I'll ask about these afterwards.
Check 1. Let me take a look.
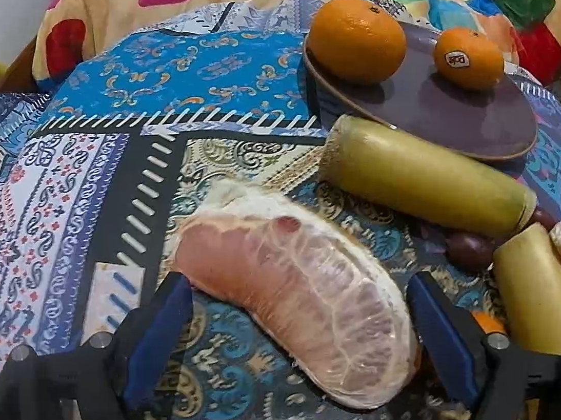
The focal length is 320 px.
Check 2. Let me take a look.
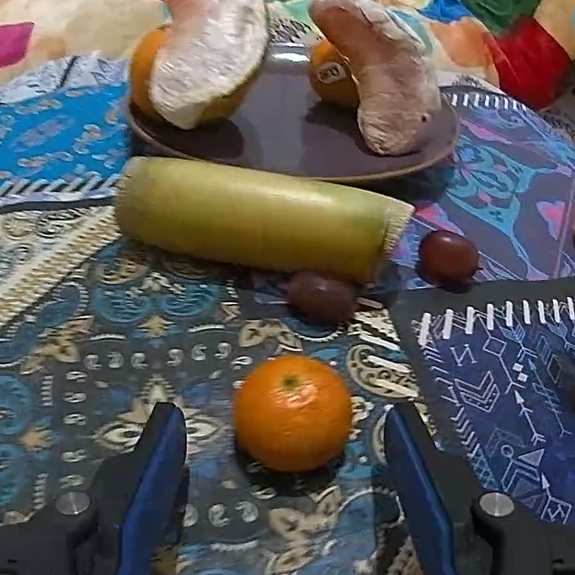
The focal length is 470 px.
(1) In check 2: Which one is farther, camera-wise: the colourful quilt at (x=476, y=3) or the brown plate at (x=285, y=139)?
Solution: The colourful quilt
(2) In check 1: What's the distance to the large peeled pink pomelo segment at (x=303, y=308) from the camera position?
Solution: 10.9 cm
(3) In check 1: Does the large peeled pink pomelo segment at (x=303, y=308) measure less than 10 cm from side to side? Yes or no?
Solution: Yes
